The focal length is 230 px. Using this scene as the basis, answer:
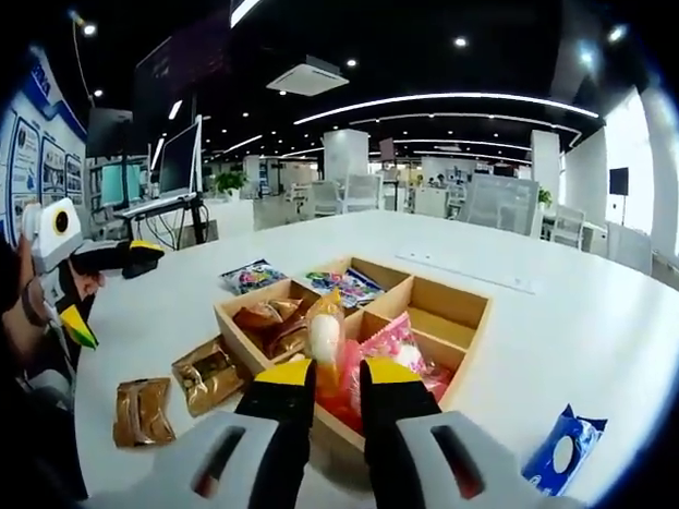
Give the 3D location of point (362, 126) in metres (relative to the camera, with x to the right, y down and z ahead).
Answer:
(0.579, -3.216, 5.131)

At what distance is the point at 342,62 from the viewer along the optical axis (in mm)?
2424

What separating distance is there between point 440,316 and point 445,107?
206.66 inches

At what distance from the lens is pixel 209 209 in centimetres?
163.8

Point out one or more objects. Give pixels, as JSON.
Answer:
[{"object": "blue Oreo packet", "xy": [564, 448]}, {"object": "wooden divided tray", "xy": [469, 341]}]

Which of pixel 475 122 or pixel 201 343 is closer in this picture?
pixel 201 343

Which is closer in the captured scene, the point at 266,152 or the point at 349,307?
the point at 349,307

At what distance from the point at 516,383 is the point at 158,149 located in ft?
22.295

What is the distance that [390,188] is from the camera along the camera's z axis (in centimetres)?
360.4

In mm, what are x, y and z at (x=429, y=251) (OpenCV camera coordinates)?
(206, -8, 496)

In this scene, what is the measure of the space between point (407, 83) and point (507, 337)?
4265 millimetres

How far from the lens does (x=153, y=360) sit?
161 millimetres

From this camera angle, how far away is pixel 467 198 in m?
1.161

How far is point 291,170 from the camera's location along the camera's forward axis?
5.220m

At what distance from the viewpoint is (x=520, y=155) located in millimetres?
4086

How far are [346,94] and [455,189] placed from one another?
3315 millimetres

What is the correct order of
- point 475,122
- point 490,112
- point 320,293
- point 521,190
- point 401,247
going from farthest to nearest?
point 475,122
point 490,112
point 521,190
point 401,247
point 320,293

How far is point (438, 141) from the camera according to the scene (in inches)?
194.16
